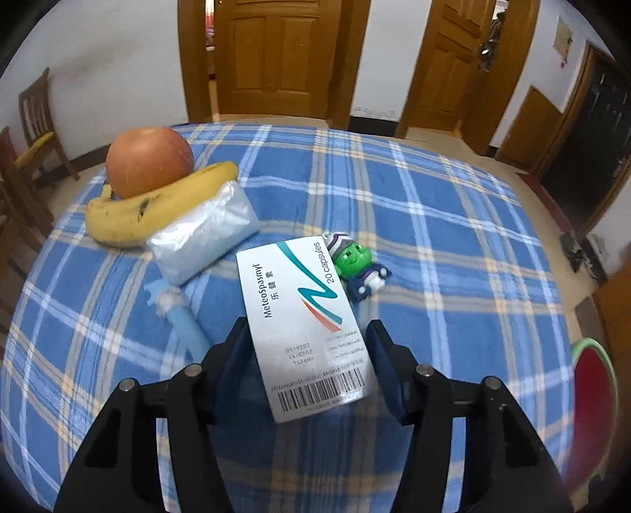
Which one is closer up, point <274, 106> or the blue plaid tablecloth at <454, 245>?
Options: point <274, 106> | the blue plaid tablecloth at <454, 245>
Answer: the blue plaid tablecloth at <454, 245>
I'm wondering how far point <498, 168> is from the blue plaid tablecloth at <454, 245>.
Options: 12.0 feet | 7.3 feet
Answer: 7.3 feet
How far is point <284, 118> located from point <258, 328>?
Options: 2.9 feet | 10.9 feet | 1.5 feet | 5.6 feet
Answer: 5.6 feet
